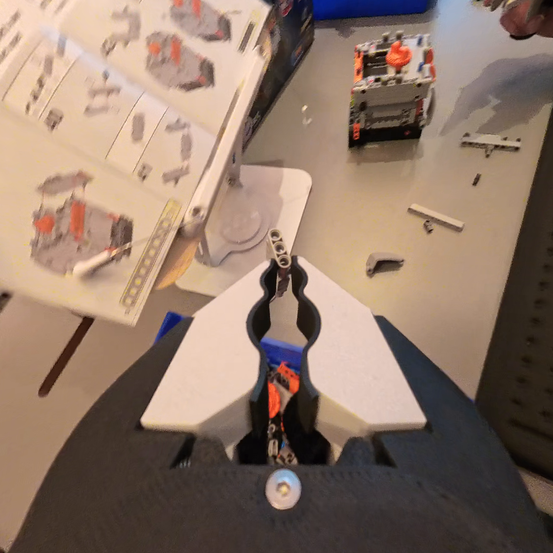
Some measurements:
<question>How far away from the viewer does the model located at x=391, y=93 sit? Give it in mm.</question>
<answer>It's 362 millimeters away.</answer>
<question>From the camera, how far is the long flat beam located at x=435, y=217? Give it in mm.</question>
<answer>It's about 369 millimeters away.</answer>
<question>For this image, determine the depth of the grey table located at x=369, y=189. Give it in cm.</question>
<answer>Roughly 41.6 centimeters from the viewpoint.</answer>
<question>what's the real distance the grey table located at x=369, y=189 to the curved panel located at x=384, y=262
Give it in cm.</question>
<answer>approx 11.8 centimeters</answer>
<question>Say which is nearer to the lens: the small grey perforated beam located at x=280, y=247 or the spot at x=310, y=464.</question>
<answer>The small grey perforated beam located at x=280, y=247 is closer to the camera.</answer>
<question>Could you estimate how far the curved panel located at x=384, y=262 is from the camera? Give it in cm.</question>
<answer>It's 36.7 centimeters away.</answer>
